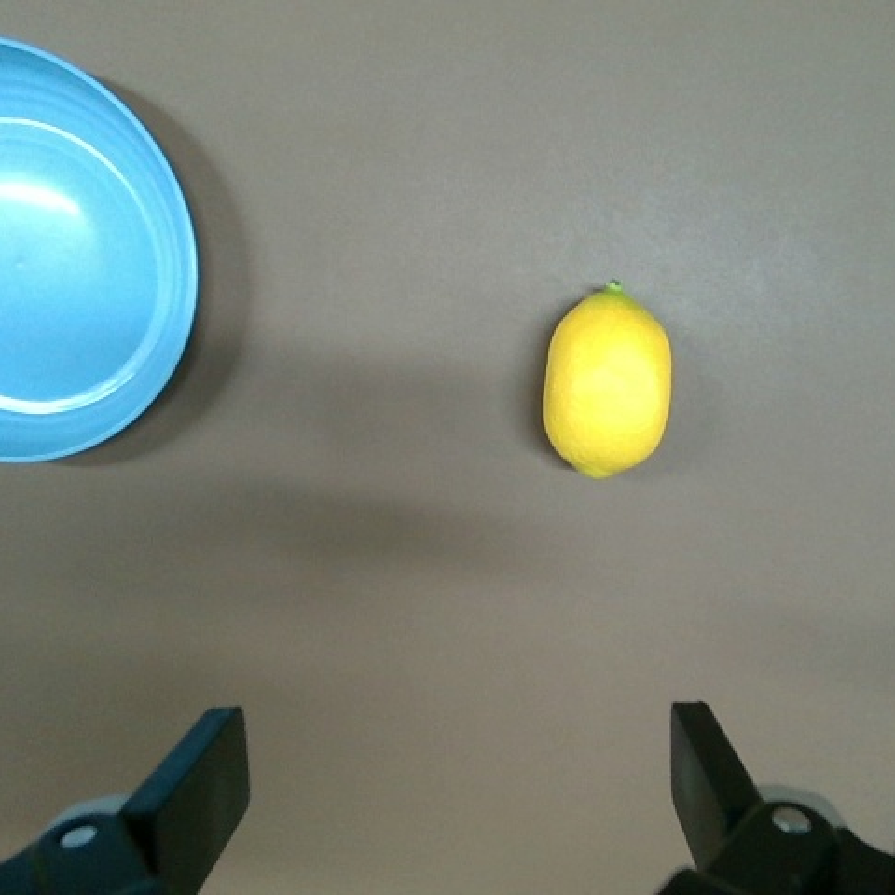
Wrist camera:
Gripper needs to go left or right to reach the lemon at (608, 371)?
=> Right.
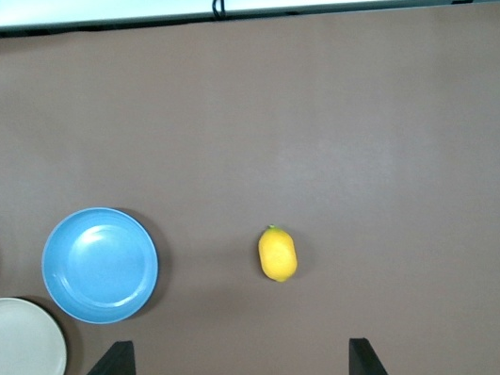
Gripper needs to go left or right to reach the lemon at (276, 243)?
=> Right.
